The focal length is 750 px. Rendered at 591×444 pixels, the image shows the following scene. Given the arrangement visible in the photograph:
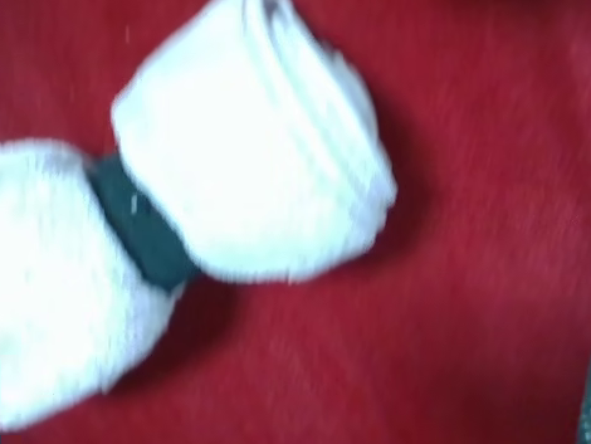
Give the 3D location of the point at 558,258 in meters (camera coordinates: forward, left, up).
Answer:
(0.334, -0.113, -0.016)

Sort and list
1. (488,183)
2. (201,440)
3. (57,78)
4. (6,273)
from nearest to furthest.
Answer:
(6,273) < (57,78) < (488,183) < (201,440)

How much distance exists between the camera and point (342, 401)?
0.346 m

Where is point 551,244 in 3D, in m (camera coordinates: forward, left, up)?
(0.333, -0.109, -0.010)

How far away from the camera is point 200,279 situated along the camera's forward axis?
32.7 centimetres

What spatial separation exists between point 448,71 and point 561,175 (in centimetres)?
6.6

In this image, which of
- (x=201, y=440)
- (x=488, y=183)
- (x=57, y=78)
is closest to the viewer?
(x=57, y=78)

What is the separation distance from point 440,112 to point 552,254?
0.080 m

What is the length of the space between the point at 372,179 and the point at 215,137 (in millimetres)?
53

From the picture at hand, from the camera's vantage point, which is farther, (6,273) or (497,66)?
(497,66)

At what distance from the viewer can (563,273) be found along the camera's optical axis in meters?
0.336

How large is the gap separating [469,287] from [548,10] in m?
0.118

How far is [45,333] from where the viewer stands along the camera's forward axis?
24.8cm

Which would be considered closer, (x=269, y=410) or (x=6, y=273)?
(x=6, y=273)

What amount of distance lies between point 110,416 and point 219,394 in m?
0.051

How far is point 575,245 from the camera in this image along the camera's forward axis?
1.093 feet

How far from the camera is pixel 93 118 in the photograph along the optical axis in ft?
1.003

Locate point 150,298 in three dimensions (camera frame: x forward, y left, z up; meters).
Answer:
(0.260, 0.050, -0.027)

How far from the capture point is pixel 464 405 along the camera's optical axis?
34.8 cm

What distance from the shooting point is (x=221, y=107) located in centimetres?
23.6

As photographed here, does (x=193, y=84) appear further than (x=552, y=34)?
No

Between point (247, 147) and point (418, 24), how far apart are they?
0.112 meters

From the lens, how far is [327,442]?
1.151 feet
